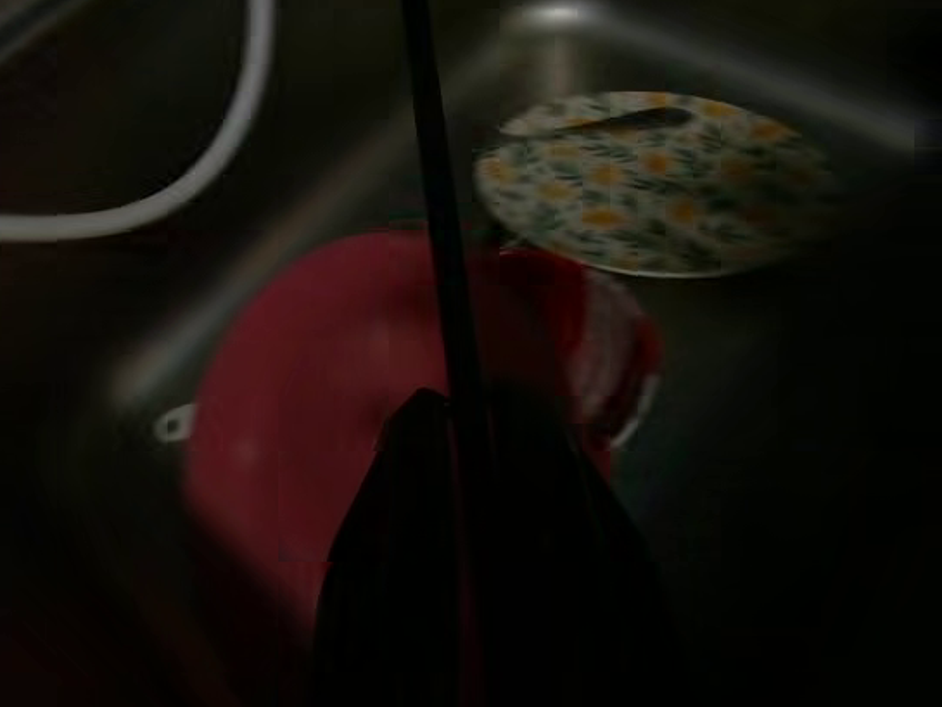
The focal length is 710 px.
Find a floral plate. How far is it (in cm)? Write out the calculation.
Position in the image: (721, 192)
Edge pixels: (477, 184), (839, 184)
Size in pixels = 839 - 477 = 362 px
Actual size ~ 18.7 cm
Distance = focal length * actual size / size in pixels = 710 * 18.7 / 362 = 36.7 cm
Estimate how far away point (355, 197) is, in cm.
41.3
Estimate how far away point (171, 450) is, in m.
0.35
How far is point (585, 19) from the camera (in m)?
0.46
